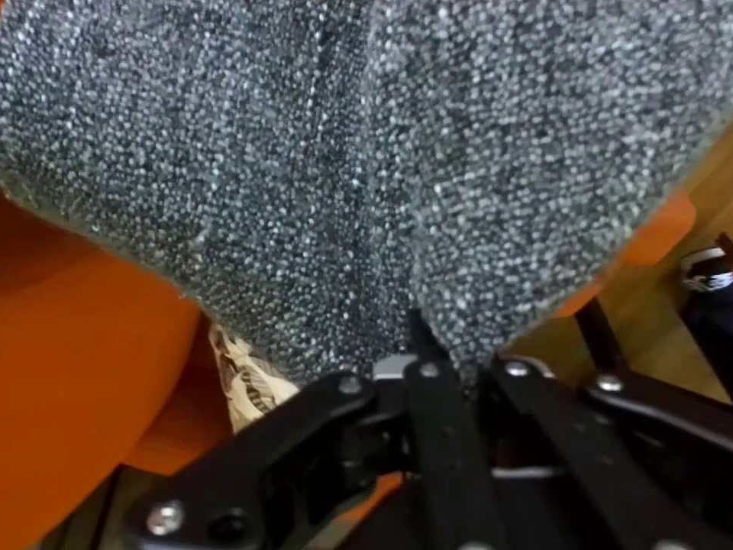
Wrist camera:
From the viewpoint of this photo, the spot at (x=284, y=169) is 15.1 cm away.
Measured from the camera, the closer of the spot at (x=68, y=109) and the spot at (x=724, y=274) is the spot at (x=68, y=109).
From where the picture was taken, the spot at (x=615, y=495) is about 8.2 cm away.
The straight-line distance between the spot at (x=284, y=169) and the spot at (x=463, y=292) is 5.8 cm.
Looking through the camera, the spot at (x=463, y=292) is about 13.4 cm away.
The spot at (x=482, y=59) lies at roughly 12.6 cm from the camera.
